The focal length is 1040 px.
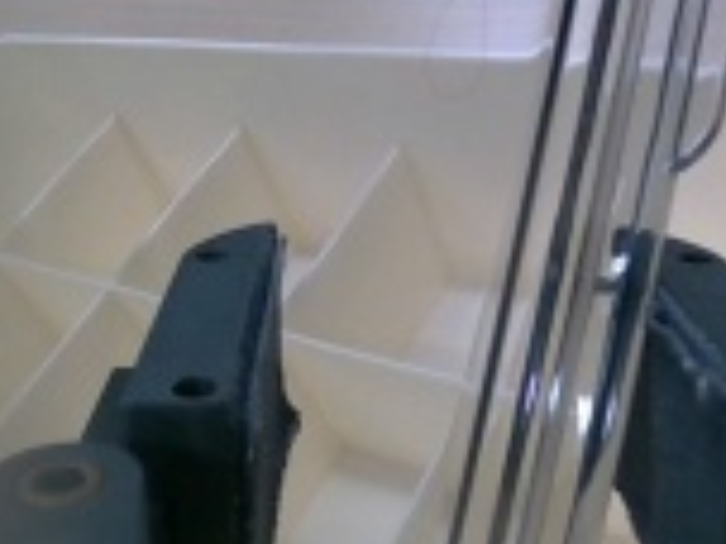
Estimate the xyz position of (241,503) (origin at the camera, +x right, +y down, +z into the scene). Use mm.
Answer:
(-9, 17, 76)

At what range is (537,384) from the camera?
3.28 inches

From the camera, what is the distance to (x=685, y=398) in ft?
0.278

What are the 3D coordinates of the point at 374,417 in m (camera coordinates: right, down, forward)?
(0.003, 0.034, 0.241)

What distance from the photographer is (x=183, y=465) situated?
7.4 cm

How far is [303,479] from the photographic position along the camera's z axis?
0.839 feet

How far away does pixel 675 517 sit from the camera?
88 millimetres

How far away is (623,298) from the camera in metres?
0.086

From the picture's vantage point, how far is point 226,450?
0.243ft

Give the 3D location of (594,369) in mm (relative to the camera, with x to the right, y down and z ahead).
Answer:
(19, 8, 86)

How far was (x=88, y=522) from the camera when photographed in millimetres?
65

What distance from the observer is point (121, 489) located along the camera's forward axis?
0.068 metres
